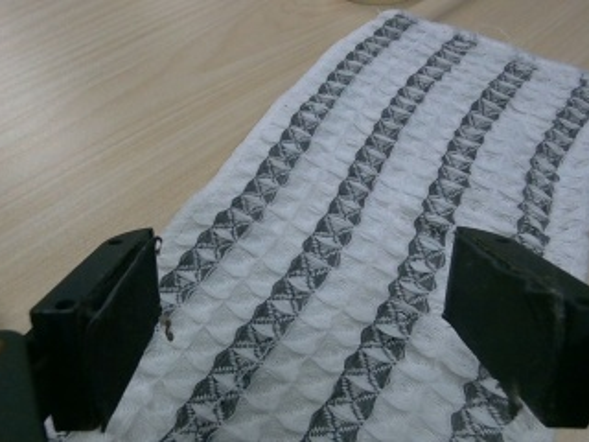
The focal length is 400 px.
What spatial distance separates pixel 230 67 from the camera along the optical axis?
0.217 metres

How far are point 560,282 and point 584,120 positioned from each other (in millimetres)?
168

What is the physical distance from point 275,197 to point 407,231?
5.5 centimetres

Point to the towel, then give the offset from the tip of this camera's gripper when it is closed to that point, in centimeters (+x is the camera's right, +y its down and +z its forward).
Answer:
(398,212), offset (3.9, -1.1, 5.2)

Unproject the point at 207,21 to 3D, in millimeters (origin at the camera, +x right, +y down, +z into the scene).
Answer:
(-54, -122, 241)

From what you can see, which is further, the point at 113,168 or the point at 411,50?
the point at 411,50

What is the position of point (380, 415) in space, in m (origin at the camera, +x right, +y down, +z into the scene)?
(0.026, 0.060, 0.124)

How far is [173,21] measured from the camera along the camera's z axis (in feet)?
0.788

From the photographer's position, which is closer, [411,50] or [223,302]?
[223,302]

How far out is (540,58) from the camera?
0.748 ft

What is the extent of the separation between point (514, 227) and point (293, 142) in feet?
0.321

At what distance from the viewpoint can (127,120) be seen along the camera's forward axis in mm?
191

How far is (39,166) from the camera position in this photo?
17.3 centimetres

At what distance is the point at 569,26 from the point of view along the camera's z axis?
9.82 inches

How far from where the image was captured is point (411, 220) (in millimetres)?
164

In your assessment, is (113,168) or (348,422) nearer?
(348,422)

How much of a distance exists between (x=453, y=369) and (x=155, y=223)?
12.1 centimetres

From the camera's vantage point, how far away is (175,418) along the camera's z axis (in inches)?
4.72
